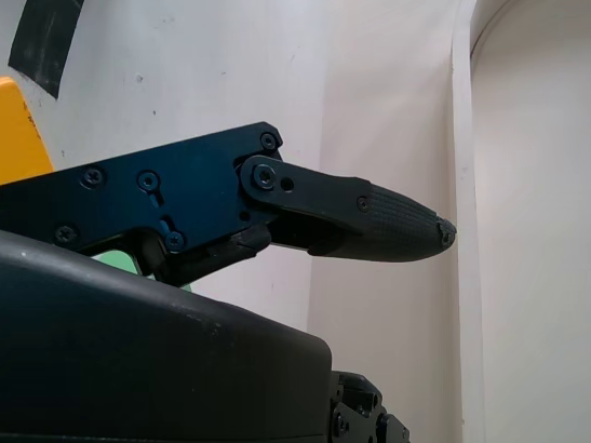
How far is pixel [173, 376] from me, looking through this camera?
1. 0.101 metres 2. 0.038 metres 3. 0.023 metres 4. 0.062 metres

4. 0.062 metres

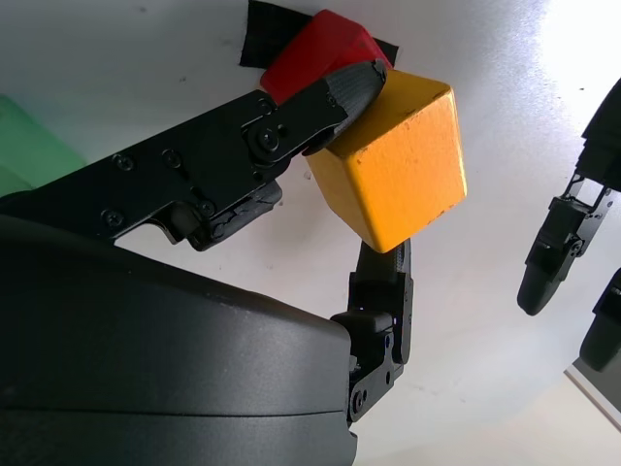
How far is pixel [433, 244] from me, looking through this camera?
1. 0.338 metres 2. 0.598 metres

1. 0.338 metres

